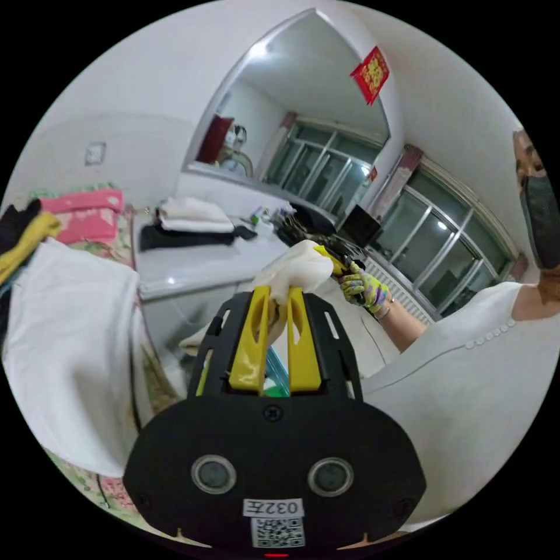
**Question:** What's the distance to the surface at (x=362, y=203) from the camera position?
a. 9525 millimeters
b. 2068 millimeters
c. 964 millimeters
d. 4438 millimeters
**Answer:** b.

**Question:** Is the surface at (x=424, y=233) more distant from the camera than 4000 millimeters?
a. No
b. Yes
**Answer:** a.

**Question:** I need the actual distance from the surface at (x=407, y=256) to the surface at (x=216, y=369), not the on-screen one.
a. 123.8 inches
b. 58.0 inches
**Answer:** a.

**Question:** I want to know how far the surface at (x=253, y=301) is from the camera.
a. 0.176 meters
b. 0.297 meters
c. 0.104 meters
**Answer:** c.

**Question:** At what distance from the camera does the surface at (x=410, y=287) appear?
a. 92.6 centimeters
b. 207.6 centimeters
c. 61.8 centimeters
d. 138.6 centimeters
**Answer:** b.

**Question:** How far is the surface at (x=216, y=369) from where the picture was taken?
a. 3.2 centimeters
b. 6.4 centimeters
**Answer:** b.

